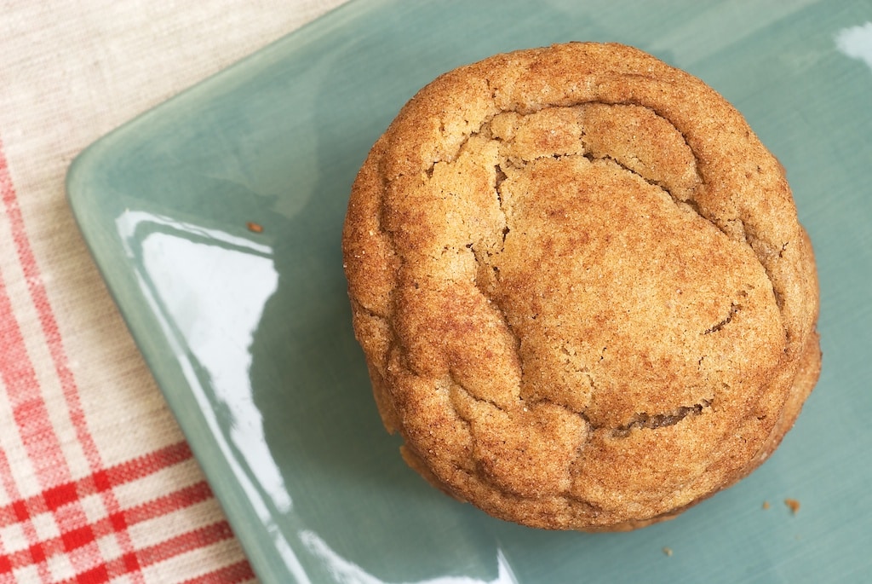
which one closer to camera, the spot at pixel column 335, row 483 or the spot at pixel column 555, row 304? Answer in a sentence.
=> Looking at the spot at pixel column 335, row 483 and the spot at pixel column 555, row 304, what sits nearer the lens is the spot at pixel column 555, row 304.
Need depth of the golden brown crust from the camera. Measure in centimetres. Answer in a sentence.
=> The distance between the lens and the golden brown crust is 20.3 cm.
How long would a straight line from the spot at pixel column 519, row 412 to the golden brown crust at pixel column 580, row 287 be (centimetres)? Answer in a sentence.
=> In the real scene, the spot at pixel column 519, row 412 and the golden brown crust at pixel column 580, row 287 are separated by 2.4 cm, point to point.
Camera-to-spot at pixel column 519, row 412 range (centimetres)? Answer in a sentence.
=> The distance from the camera to the spot at pixel column 519, row 412 comes out to 20.8 cm.
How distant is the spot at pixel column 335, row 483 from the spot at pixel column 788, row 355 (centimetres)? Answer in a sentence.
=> Between the spot at pixel column 788, row 355 and the spot at pixel column 335, row 483, the distance is 10.2 cm.
